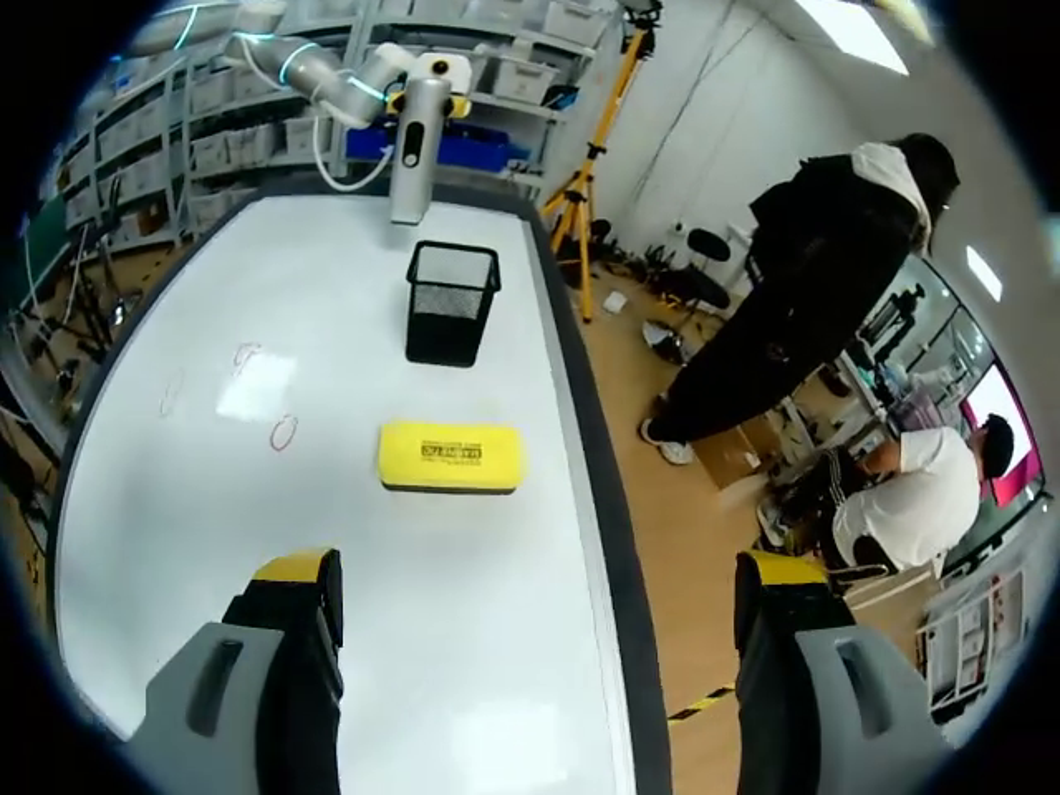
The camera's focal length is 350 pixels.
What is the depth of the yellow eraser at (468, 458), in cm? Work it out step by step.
True size: about 10.8 cm
Edges: (379, 455), (520, 460)
Size in pixels = sqrt((520 - 379)^2 + (460 - 455)^2) = 141 px
Depth = focal length * true size / size in pixels = 350 * 10.8 / 141 = 26.8 cm
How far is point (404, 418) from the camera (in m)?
0.286
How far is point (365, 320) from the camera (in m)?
0.338
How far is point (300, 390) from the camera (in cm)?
26.6
